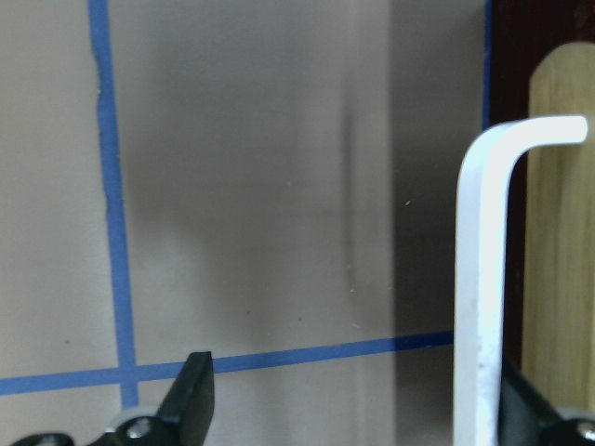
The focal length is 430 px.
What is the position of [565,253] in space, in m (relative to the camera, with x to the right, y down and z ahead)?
(0.095, 0.010, 0.154)

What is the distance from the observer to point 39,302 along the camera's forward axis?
239 mm

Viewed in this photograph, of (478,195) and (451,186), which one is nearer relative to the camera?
(478,195)

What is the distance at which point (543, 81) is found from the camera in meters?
0.169

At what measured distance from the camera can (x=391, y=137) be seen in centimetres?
27.6

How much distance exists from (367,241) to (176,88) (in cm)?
14.8

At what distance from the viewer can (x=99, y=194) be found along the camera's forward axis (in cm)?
24.0

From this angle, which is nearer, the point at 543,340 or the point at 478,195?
the point at 478,195

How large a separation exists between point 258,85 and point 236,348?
160 millimetres

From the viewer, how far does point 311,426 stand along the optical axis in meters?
0.287

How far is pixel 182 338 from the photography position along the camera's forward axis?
26.0 cm

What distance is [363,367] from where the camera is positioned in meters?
0.290

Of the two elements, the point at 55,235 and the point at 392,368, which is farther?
the point at 392,368

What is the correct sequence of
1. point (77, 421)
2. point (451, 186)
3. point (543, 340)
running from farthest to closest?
point (451, 186) > point (77, 421) > point (543, 340)

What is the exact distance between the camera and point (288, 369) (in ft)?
0.912

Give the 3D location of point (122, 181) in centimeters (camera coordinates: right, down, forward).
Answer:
(-10.0, -2.4, 24.1)

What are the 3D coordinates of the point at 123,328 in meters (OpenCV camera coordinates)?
(-0.103, 0.061, 0.251)

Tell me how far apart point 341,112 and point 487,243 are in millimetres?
154

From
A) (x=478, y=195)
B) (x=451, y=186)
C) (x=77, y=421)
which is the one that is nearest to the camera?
(x=478, y=195)

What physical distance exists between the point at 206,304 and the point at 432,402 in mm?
176

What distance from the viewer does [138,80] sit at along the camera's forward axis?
23.7 cm

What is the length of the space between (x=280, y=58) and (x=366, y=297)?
16.0 cm

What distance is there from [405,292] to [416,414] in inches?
3.57
